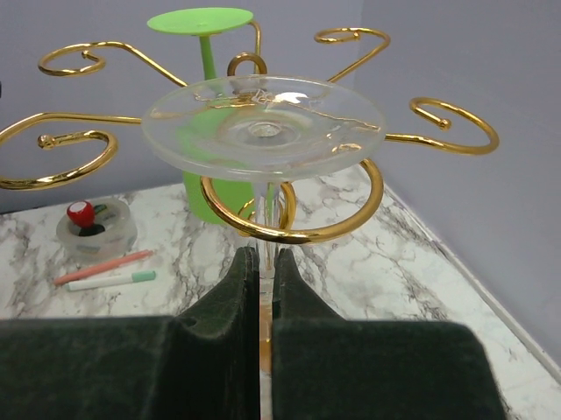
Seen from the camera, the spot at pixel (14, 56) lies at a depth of 20.2 inches.
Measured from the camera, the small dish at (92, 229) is 21.0 inches away.
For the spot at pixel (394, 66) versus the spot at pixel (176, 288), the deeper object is the spot at pixel (394, 66).
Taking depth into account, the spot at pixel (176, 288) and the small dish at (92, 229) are 6.8 inches apart.
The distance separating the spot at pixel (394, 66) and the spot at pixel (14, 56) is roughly 23.6 inches.
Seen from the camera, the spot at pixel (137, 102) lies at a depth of 23.9 inches.
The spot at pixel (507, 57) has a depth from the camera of 15.1 inches.
